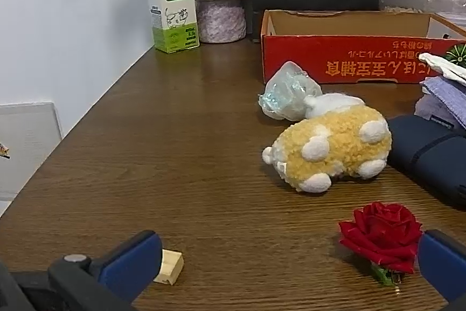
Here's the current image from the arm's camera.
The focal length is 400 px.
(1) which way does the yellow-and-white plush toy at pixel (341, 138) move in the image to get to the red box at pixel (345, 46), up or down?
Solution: Up
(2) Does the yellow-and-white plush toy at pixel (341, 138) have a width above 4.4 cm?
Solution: Yes
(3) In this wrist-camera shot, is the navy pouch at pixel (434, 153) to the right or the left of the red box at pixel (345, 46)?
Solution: Right
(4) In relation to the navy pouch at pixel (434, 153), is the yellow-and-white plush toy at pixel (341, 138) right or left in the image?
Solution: Left
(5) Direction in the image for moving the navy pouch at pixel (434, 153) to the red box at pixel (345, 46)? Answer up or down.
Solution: Up
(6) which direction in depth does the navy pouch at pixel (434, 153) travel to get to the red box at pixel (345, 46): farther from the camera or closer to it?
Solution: Farther
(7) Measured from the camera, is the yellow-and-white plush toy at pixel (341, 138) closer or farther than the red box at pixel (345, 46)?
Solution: Closer
